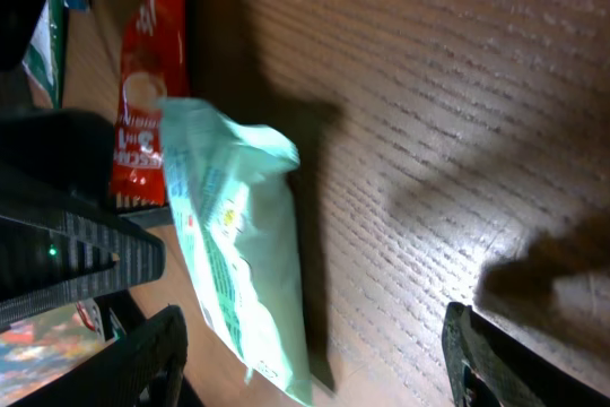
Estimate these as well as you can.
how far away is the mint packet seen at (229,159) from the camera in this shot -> 0.123 m
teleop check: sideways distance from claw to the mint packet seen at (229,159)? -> 0.027 m left
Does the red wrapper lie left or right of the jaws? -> left
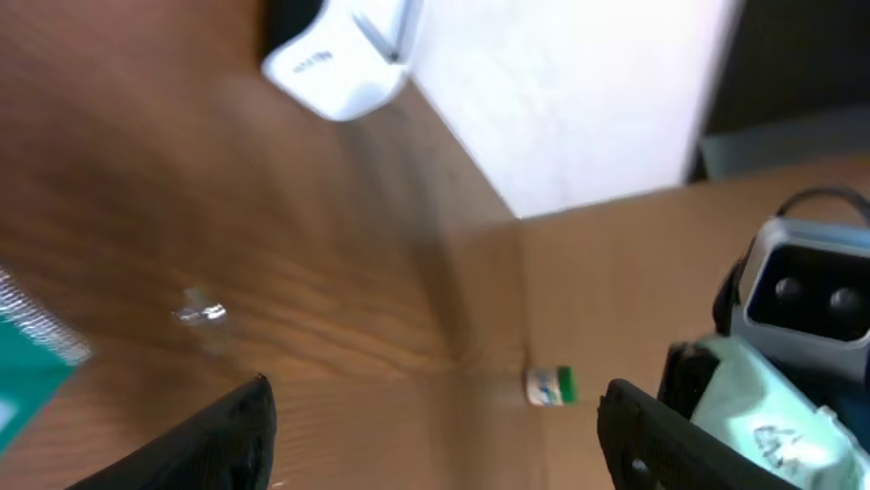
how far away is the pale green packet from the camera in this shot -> 0.150 m
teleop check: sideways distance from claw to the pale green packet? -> 0.140 m left
